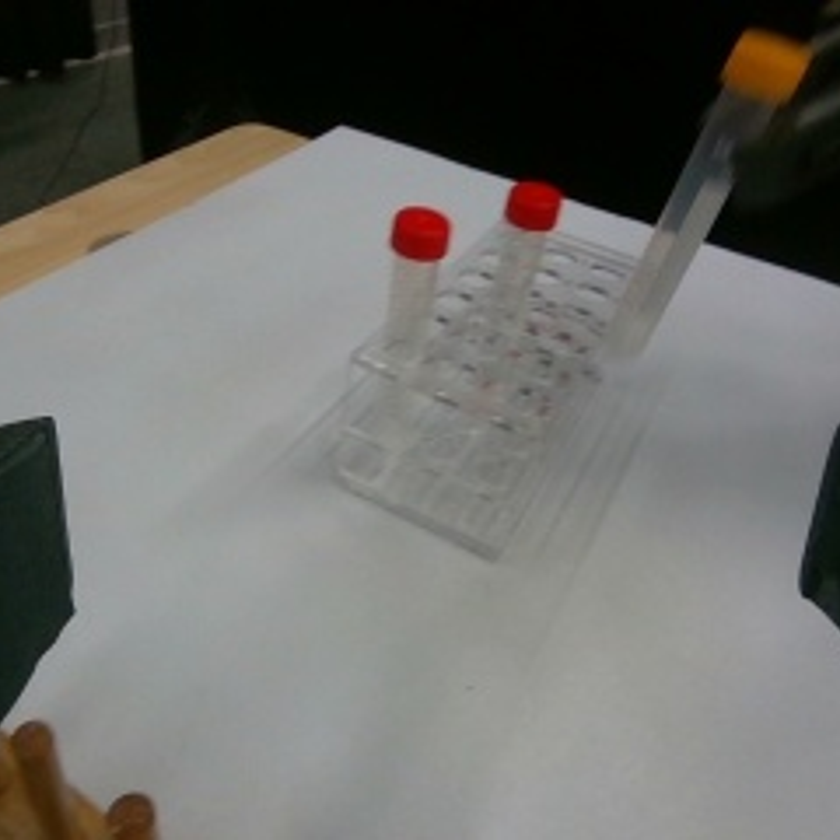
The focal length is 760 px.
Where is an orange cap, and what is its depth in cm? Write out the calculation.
Pixel: (768, 61)
Edges: (733, 50), (799, 82)
Size in pixels = sqrt((799 - 733)^2 + (82 - 50)^2) = 73 px
Real size: about 2.1 cm
Depth = focal length * real size / size in pixels = 760 * 2.1 / 73 = 21.9 cm
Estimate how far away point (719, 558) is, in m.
0.330
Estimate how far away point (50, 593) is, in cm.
8.4
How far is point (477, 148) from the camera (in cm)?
111.5
